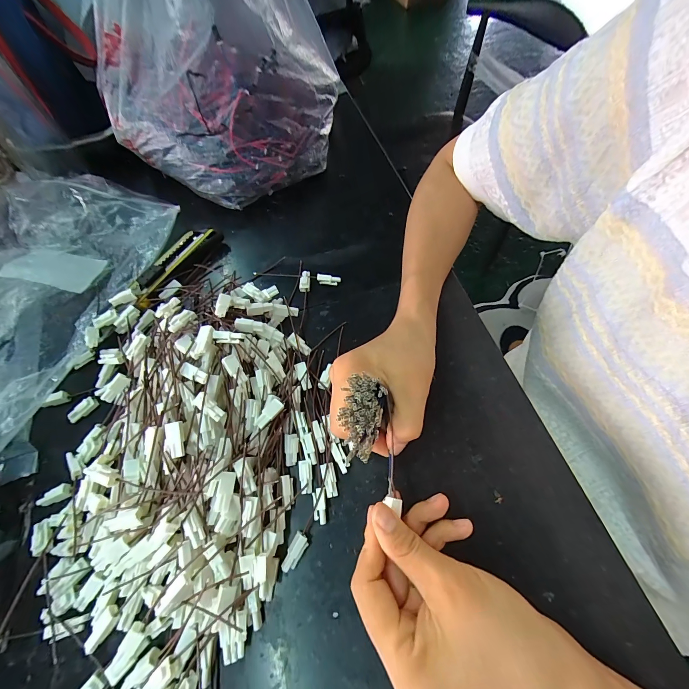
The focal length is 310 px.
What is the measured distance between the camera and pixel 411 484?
0.246m

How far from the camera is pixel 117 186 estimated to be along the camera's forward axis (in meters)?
0.353

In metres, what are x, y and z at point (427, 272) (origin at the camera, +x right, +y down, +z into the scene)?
(0.075, -0.065, 0.280)

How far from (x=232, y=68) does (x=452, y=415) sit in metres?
0.428

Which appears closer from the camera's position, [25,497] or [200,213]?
[25,497]

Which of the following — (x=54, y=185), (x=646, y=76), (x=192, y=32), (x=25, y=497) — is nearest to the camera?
(x=646, y=76)

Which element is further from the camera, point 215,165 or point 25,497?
point 215,165

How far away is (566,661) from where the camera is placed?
146mm

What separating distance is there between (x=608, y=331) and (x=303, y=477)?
24.6 cm

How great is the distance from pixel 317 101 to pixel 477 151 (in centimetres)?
26.2

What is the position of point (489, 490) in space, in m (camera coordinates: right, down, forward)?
(0.113, 0.114, 0.241)

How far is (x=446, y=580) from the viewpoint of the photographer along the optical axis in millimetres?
160

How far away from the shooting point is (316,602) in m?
0.216

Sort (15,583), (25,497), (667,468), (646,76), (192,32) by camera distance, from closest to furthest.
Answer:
(646,76) → (667,468) → (15,583) → (25,497) → (192,32)

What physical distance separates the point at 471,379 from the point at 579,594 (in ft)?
0.533

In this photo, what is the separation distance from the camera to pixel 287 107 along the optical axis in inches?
15.48

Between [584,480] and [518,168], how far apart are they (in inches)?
11.16

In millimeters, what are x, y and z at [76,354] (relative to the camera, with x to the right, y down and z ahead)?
(-269, 10, 310)

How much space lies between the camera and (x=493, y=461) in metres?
0.251

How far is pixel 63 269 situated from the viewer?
1.157 ft

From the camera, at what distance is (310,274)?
0.344 meters

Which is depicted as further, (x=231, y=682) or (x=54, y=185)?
(x=54, y=185)

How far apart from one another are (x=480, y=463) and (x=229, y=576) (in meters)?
0.201
